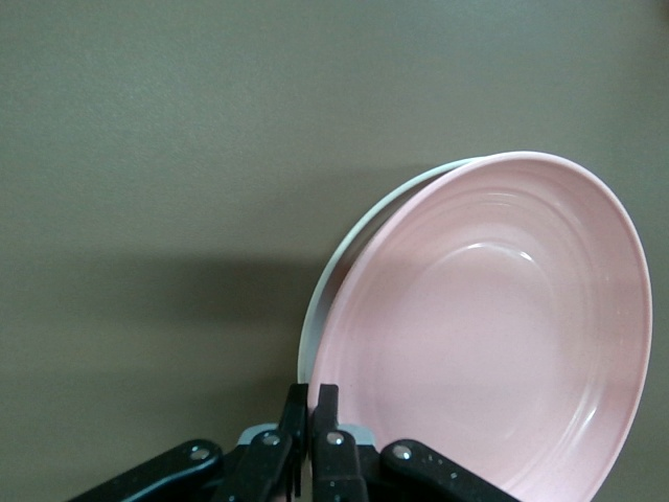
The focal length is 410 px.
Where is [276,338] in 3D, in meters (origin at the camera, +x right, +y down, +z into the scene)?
(-0.031, 0.042, 0.204)

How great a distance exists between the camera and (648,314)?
0.661ft

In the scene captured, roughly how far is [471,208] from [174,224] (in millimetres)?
131

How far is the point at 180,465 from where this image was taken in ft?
0.34

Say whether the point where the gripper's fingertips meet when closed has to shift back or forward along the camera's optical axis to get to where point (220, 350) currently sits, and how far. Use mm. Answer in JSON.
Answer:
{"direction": "forward", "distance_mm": 33}

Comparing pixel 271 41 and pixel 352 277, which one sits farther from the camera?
pixel 271 41

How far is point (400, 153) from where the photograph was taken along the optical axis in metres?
0.21

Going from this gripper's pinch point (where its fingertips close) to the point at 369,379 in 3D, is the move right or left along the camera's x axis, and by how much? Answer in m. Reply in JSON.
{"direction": "right", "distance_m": 0.023}

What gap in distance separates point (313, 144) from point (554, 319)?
14.9 cm

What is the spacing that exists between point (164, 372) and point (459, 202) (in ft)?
0.51

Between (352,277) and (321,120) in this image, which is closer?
(352,277)

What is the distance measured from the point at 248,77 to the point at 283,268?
89 mm

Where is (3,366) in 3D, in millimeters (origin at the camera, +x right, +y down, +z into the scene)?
(-144, 48, 173)

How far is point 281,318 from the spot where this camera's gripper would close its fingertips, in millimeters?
52

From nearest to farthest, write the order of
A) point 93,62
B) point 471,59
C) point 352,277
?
point 352,277 < point 93,62 < point 471,59

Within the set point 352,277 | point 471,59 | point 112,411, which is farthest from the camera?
point 471,59

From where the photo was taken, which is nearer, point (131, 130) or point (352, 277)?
point (352, 277)

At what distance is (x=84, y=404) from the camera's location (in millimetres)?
184

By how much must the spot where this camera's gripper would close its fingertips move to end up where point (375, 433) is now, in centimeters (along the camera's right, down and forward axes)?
(2.7, 1.4, 0.9)

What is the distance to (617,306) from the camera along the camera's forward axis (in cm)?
20.4

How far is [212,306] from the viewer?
19.3cm

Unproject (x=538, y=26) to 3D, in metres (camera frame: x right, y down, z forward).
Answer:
(0.108, -0.123, 0.216)

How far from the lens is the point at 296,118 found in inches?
7.48

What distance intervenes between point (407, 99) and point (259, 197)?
89 mm

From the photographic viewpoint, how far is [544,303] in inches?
7.89

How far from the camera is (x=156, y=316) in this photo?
18.6 centimetres
